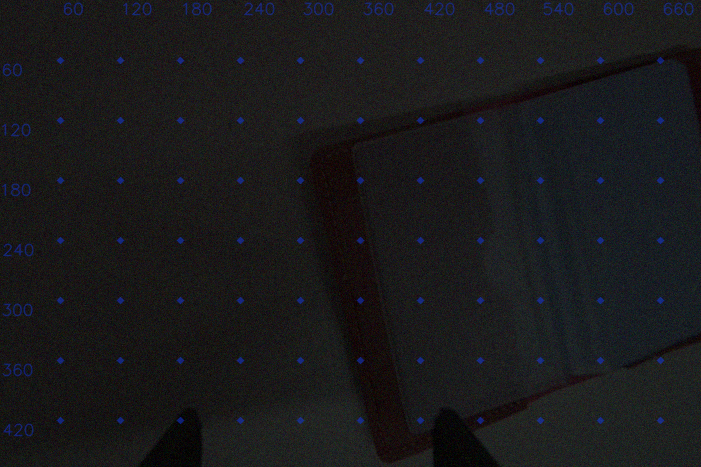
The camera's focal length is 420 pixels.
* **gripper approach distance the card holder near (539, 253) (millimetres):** 64
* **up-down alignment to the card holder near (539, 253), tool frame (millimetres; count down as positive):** -4
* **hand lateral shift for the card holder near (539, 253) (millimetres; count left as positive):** -81
